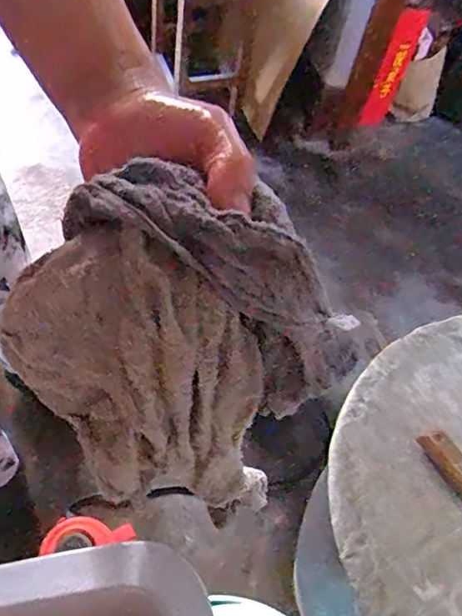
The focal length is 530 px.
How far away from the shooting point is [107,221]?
0.239 m

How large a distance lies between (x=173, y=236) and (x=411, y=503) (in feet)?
1.500

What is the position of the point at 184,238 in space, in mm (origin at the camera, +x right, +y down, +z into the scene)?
(-20, -29, 232)

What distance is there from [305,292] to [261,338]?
29 millimetres

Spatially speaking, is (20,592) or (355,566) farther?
(355,566)

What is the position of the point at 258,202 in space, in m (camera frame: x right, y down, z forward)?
(0.012, -0.047, 0.251)

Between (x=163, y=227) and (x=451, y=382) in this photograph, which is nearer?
(x=163, y=227)

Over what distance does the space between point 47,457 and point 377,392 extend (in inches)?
32.42

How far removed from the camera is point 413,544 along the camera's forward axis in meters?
0.533

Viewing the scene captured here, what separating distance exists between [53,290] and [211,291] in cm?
7.4

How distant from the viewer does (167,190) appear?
0.242 meters

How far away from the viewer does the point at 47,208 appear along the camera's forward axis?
5.168 ft

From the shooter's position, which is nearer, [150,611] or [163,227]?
[163,227]

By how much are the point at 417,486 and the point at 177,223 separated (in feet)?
1.519

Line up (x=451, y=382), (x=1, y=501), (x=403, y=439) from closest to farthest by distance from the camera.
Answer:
(x=403, y=439) < (x=451, y=382) < (x=1, y=501)

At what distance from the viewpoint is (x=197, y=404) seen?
10.21 inches

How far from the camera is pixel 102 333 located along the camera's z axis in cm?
24.0

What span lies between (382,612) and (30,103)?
1733mm

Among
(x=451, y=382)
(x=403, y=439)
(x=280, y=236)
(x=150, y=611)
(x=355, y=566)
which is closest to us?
(x=280, y=236)

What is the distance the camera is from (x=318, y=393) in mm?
718

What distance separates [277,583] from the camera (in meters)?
1.028

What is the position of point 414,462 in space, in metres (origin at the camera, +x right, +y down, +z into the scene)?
(0.201, 0.170, 0.586)

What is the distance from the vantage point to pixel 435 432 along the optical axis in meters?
0.603
